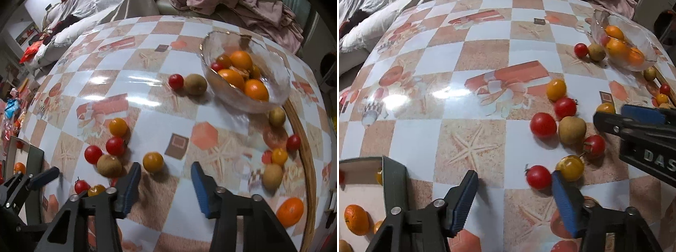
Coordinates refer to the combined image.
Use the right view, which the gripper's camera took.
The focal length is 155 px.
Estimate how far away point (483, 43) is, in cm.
18.6
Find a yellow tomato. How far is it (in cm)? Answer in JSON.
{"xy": [571, 168], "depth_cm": 11.5}
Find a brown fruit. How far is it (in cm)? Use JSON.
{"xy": [572, 129], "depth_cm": 12.3}
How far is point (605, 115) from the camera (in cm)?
11.9
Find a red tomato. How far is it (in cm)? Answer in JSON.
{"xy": [539, 176], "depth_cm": 11.5}
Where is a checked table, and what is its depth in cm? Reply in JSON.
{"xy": [472, 137], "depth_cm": 13.9}
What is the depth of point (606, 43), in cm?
16.4
